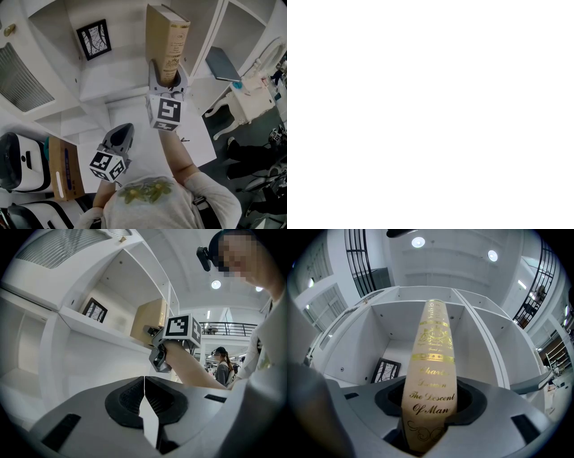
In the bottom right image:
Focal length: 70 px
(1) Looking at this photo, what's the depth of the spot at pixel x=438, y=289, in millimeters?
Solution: Close to 415 millimeters.
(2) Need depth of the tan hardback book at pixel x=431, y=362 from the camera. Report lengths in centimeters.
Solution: Somewhere near 6.0 centimeters.
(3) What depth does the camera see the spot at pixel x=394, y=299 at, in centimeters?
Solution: About 40.4 centimeters from the camera.
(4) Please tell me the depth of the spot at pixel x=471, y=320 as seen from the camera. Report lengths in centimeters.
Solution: It's roughly 17.3 centimeters from the lens.
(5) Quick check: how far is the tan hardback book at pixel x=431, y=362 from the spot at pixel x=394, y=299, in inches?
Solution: About 21.0 inches, straight-line.
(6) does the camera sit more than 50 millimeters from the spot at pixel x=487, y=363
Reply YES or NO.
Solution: YES
